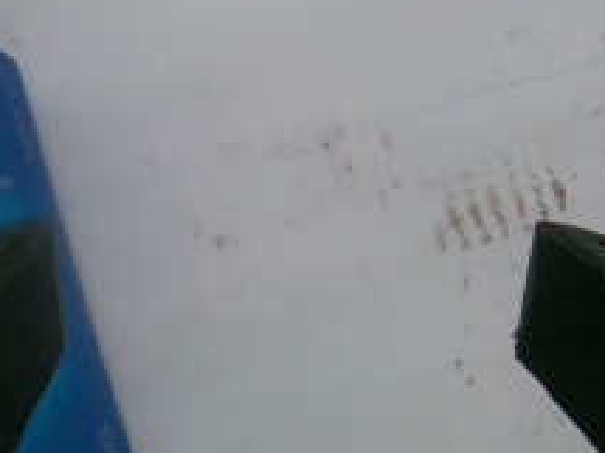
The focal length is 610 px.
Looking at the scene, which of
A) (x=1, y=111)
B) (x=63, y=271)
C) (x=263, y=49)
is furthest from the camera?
(x=263, y=49)

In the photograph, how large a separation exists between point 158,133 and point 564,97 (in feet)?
0.701

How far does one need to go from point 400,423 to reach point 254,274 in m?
0.112

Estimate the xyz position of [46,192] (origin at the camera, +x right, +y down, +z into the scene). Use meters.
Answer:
(-0.132, -0.017, 0.301)

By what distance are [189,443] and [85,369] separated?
0.075m

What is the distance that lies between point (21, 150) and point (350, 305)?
18.5 centimetres

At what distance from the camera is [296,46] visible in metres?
0.323

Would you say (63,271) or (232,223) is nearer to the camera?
(63,271)

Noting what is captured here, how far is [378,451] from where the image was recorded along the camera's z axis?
0.338 meters

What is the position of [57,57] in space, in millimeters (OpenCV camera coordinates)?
(-131, -91, 313)

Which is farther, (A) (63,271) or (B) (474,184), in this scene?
(B) (474,184)

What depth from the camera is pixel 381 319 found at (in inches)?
13.14

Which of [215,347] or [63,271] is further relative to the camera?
[215,347]

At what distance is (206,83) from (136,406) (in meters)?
0.179

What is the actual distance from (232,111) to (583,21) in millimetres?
189

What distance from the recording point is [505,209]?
336 millimetres

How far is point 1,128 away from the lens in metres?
0.262

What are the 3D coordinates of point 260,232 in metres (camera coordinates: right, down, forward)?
(-0.023, 0.003, 0.326)

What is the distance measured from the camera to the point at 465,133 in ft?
1.089

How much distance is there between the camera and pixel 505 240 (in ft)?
1.104

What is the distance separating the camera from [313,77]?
324mm

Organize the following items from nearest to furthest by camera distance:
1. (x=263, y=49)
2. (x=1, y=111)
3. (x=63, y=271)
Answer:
(x=1, y=111)
(x=63, y=271)
(x=263, y=49)

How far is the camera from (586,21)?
1.096ft
